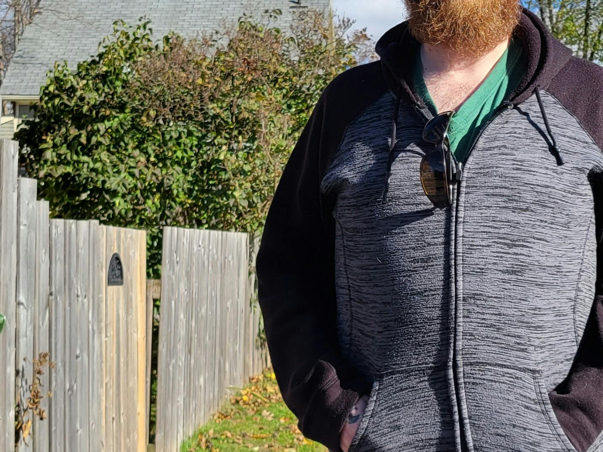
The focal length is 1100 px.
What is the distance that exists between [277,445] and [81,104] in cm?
440

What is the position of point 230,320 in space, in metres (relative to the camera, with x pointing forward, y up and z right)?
(9.50, -0.82, -0.62)

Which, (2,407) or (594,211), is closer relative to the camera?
(594,211)

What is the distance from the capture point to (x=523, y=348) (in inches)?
86.3

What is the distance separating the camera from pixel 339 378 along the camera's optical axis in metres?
2.28

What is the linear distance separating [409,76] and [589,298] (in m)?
0.60

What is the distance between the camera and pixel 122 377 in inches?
251

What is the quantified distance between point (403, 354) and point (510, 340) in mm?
209

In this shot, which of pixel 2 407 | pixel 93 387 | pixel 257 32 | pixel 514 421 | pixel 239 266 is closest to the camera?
pixel 514 421

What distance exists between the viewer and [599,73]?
2.43 meters

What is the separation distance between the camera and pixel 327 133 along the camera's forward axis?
2.46 m

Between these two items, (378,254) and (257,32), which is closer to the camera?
(378,254)

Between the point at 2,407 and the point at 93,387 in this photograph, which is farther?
the point at 93,387

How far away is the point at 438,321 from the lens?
2198 millimetres

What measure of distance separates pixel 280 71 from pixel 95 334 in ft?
25.2

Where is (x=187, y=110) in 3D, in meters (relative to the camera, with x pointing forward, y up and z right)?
(11.43, 1.19, -1.18)

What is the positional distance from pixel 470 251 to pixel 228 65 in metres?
10.0

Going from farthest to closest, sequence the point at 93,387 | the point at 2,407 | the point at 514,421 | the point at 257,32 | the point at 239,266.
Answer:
the point at 257,32 > the point at 239,266 > the point at 93,387 > the point at 2,407 > the point at 514,421

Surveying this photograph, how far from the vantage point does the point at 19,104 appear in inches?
1079

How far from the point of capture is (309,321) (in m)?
2.39

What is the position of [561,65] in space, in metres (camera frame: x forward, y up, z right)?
(2.37, 0.33, 0.53)

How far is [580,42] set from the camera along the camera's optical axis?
43504mm

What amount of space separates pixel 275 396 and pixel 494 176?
8172 millimetres
